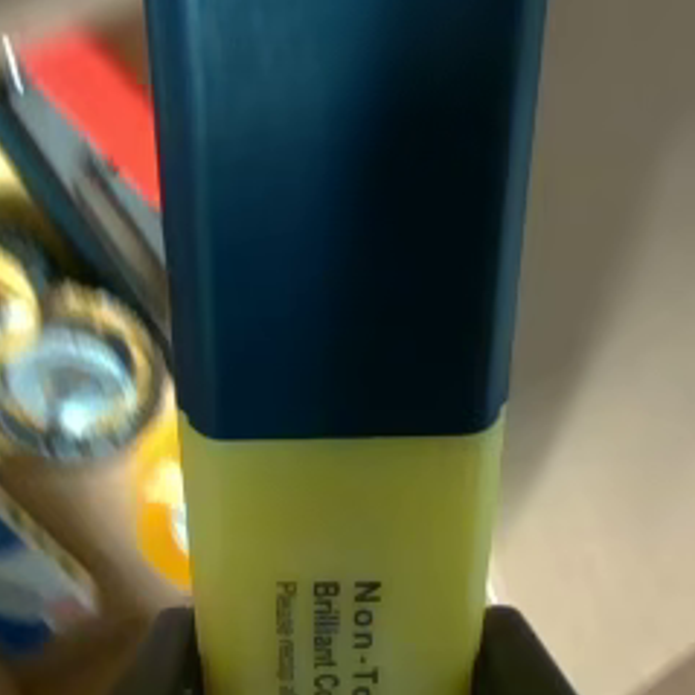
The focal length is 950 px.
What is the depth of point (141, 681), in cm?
7.6
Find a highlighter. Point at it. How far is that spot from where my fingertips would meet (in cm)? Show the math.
Where the fingertips would meet: pixel (321, 664), depth ≈ 9.5 cm
Highlighter: pixel (344, 21), depth ≈ 5.5 cm
Ahead = object depth − fingertip depth = 5.5 − 9.5 = -4.0 cm
Right of the fingertips ≈ 0.2 cm
Down from the fingertips ≈ -5.2 cm
Straight-line distance = √(ahead² + right² + down²) = √((-4.0)² + 0.2² + (-5.2)²) = 6.6 cm
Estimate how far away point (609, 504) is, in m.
0.190
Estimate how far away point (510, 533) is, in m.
0.183
